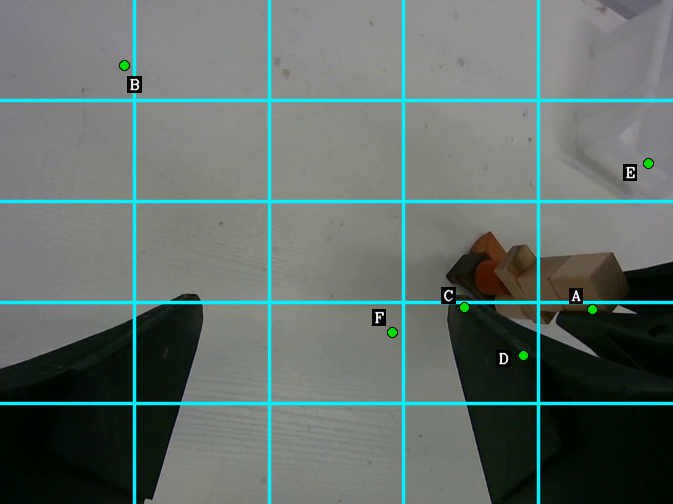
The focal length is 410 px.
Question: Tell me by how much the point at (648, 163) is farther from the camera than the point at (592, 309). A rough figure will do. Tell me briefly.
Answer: About 6 in further away.

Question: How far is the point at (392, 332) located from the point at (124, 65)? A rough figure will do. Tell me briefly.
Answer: Roughly 11 in.

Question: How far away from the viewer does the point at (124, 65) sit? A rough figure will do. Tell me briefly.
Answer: 11 in.

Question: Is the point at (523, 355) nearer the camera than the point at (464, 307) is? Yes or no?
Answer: yes

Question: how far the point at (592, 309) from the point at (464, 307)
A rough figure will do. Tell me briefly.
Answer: Looks like 8 in.

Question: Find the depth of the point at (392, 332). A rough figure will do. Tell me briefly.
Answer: 14 in, roughly.

